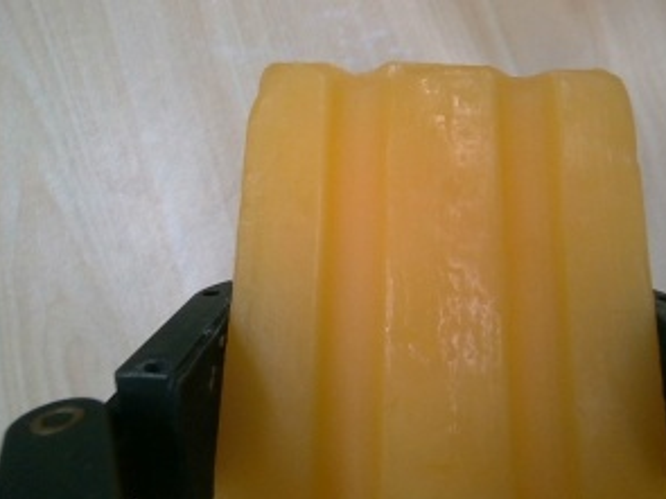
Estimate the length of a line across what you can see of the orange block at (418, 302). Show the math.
Actual size ≈ 6.7 cm
Opposite edges: (233, 302), (653, 302)
Apparent size = 653 − 233 = 420 px
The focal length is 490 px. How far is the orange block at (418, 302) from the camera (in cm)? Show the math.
Depth = focal length × actual size ÷ apparent size = 490 × 6.7 ÷ 420 = 7.8 cm
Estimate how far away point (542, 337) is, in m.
0.08
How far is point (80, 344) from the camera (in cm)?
14.8
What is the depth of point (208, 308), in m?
0.08
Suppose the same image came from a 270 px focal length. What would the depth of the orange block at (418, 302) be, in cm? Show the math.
Depth = focal length × actual size ÷ apparent size = 270 × 6.7 ÷ 420 = 4.3 cm
